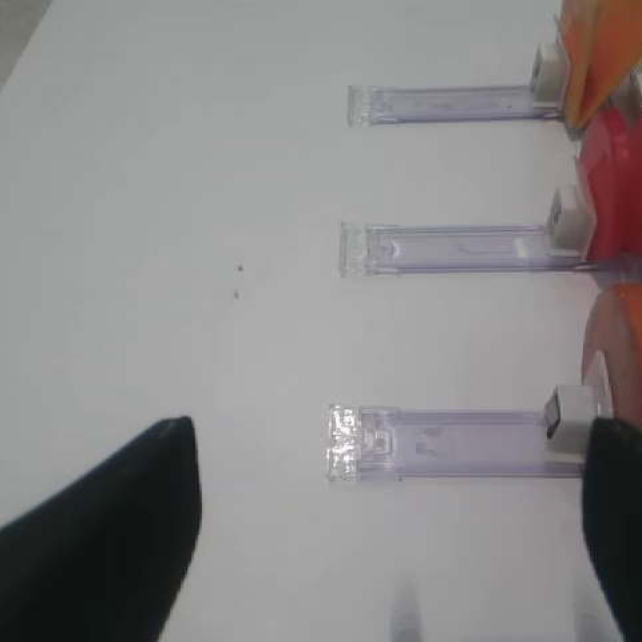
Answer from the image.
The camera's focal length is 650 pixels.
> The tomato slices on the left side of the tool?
no
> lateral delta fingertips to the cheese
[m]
right 0.14 m
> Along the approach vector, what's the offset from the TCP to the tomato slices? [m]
0.23 m
